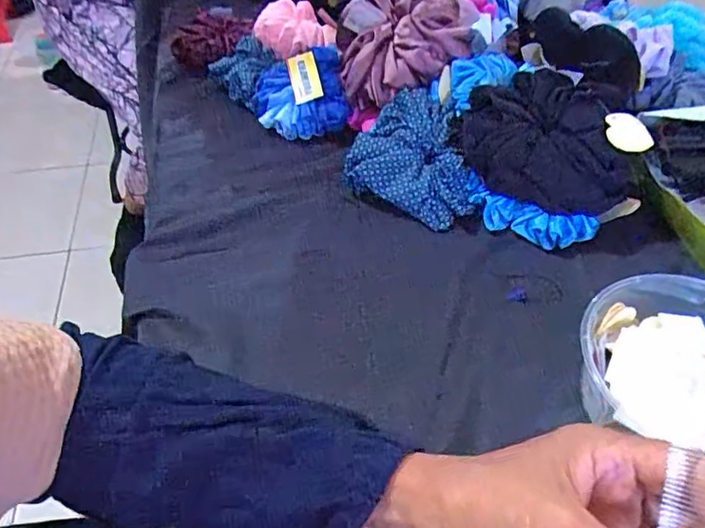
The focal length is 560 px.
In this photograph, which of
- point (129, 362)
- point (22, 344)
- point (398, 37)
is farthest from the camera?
point (398, 37)

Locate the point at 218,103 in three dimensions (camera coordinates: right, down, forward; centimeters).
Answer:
(-16.0, -19.1, 66.3)

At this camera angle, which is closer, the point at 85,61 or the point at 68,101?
the point at 85,61

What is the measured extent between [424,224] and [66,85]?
1131mm

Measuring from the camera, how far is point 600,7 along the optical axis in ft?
2.596

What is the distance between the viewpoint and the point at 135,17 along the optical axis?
111.1cm

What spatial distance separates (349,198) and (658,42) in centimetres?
38.7

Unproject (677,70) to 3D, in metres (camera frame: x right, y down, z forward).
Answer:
(0.365, -0.217, 0.624)

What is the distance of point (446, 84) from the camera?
55.5cm

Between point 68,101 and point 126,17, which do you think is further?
point 68,101

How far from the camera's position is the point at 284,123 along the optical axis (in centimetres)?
58.6

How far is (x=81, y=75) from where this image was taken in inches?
47.87

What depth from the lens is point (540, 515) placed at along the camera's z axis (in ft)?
0.682

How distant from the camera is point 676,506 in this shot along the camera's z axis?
0.680ft

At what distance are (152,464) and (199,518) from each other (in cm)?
3.9

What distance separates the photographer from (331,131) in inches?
23.80

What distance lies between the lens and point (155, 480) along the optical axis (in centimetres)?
29.7

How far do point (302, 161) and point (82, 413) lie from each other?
358 millimetres

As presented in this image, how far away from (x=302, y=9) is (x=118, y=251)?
963 millimetres

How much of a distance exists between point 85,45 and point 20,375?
1.103m

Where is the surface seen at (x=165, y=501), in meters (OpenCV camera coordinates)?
(-0.100, 0.128, 0.299)

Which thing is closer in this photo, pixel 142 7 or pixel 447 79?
pixel 447 79

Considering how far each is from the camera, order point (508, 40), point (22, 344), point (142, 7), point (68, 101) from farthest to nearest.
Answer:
point (68, 101) > point (142, 7) > point (508, 40) > point (22, 344)
